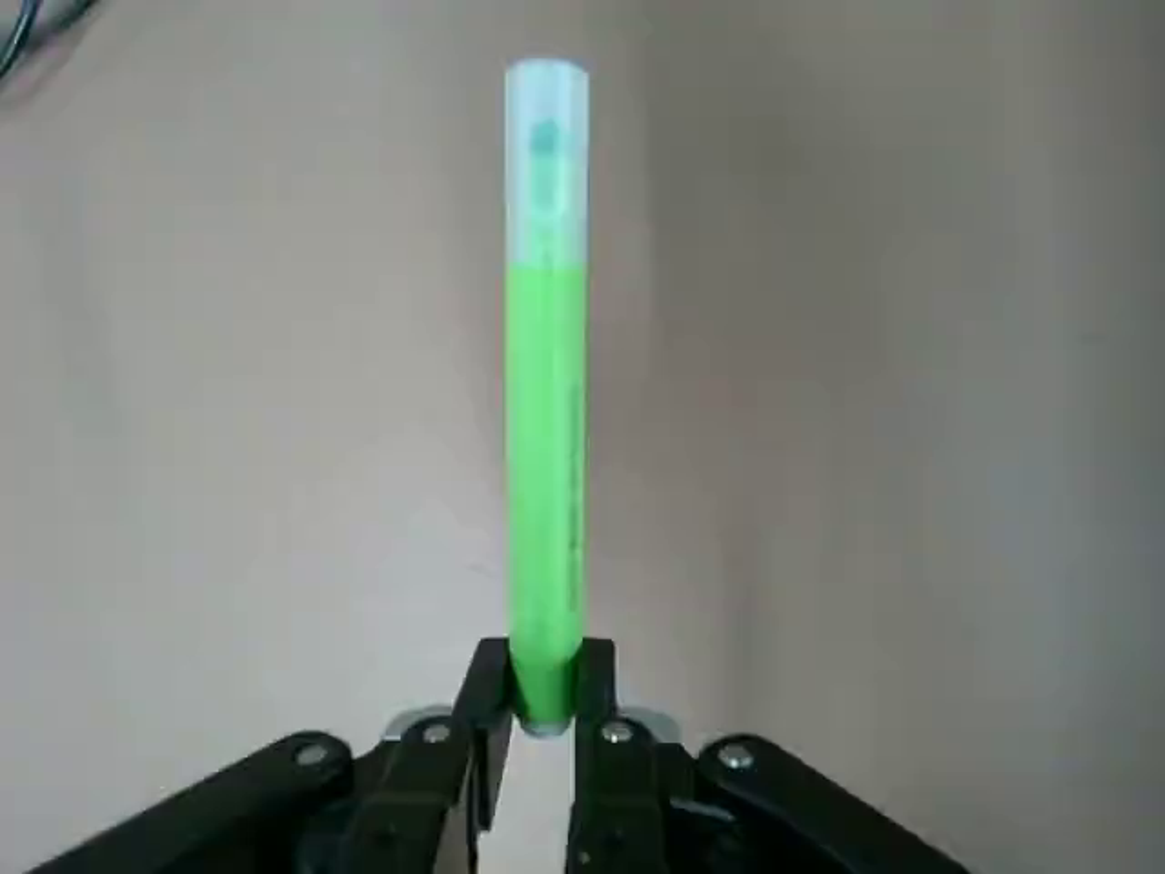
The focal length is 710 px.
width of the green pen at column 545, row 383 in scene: 1.6 cm
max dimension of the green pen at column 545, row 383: 12.7 cm
